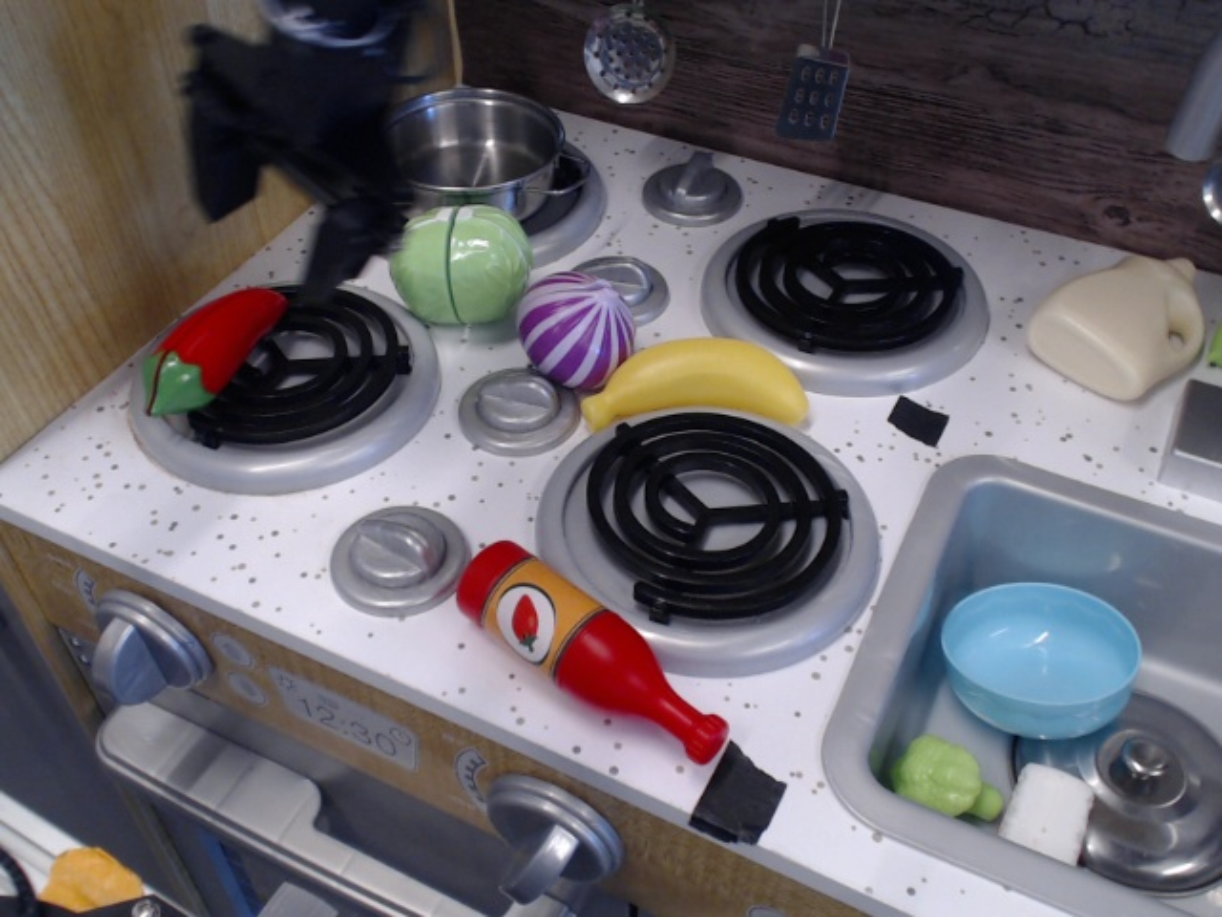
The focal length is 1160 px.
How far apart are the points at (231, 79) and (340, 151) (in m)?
0.046
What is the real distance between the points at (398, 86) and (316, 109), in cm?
4.4
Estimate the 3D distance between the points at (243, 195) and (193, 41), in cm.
6.7
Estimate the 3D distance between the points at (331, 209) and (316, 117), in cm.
3.4
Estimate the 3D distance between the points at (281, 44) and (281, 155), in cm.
5.0
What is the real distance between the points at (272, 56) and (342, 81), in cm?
2.4
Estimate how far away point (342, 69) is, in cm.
38.0
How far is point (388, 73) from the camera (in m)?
0.408
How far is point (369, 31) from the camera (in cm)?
37.3
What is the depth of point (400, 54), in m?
0.405
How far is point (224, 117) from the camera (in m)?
0.418
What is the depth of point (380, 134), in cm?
41.5
